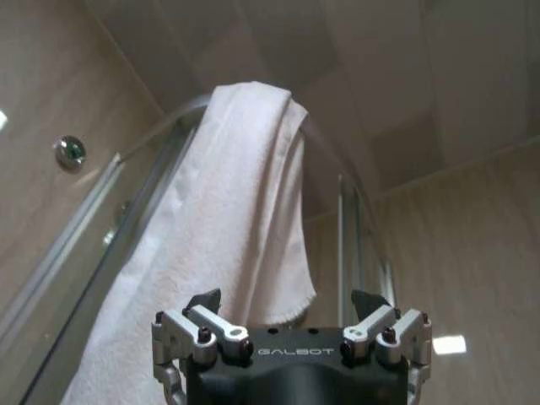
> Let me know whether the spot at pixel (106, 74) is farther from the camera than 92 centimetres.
yes
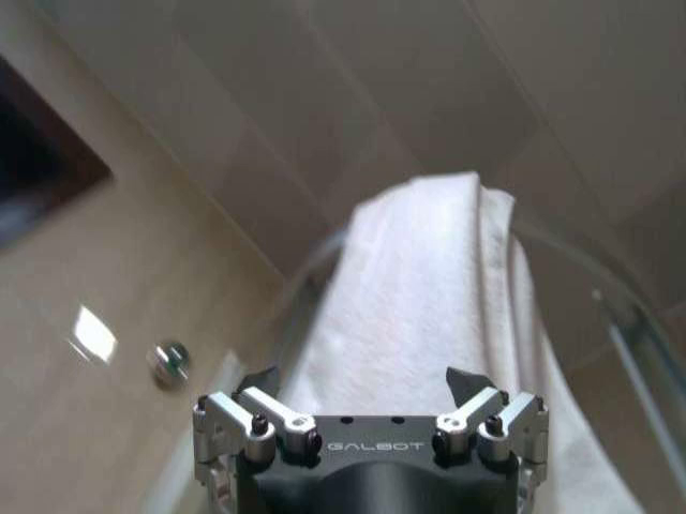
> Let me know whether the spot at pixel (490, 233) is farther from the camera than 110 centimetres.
no
